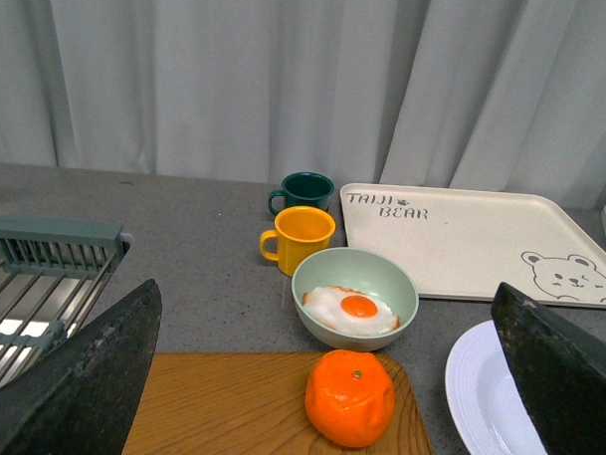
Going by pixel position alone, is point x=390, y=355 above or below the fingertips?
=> below
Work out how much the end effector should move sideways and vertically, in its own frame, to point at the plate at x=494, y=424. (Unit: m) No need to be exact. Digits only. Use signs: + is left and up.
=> (-0.17, -0.26)
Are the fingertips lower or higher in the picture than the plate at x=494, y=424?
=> higher
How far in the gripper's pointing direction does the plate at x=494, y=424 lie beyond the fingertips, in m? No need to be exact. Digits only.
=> 0.13
